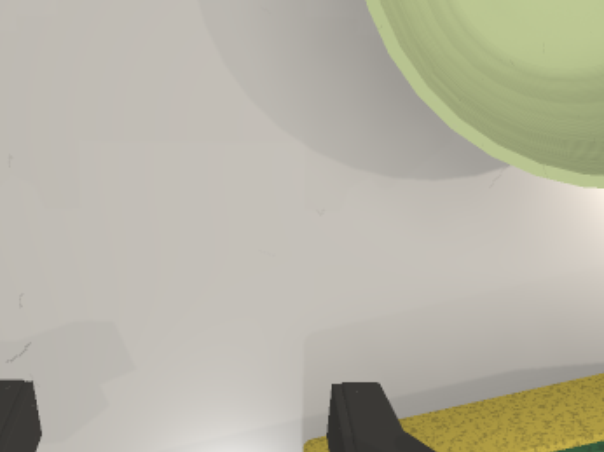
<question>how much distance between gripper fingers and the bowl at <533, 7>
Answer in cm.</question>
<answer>About 14 cm from the bowl.</answer>
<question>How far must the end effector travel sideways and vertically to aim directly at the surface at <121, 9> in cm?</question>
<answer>Go 2 cm left and 7 cm up.</answer>
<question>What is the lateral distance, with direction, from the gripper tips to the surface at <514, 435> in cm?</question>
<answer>About 8 cm right.</answer>
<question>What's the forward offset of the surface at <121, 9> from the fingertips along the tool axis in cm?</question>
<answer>8 cm or so.</answer>
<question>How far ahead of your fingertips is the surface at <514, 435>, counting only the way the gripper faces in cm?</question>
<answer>2 cm along the approach axis.</answer>
